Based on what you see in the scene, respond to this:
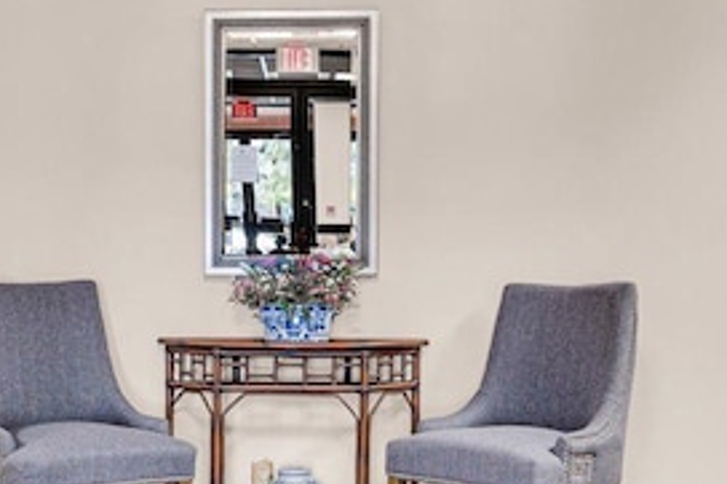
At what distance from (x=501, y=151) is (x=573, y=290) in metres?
0.54

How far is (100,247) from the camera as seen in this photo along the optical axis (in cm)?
404

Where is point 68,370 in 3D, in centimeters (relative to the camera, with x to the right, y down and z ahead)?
(-92, 40, 380)

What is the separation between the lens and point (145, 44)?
408 cm

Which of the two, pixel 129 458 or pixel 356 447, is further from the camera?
pixel 356 447

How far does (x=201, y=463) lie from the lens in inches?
159

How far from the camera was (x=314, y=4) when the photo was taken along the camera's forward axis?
13.5 ft

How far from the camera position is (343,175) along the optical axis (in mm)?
4090

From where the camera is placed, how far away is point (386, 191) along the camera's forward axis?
409 cm

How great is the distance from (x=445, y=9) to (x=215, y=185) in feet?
3.09

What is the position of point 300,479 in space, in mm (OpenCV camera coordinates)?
(-197, 743, 3862)

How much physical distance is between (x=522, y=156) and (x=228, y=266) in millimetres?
1020

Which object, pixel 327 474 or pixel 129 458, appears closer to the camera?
pixel 129 458

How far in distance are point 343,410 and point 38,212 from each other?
46.8 inches

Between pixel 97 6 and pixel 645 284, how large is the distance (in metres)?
2.00

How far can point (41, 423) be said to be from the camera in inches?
146

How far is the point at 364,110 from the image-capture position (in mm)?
4085

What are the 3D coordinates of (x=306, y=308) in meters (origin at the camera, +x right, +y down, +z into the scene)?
(-0.18, 0.21, 3.83)

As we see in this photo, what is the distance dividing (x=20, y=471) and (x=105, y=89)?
140 cm

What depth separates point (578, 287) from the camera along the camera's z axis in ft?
12.7
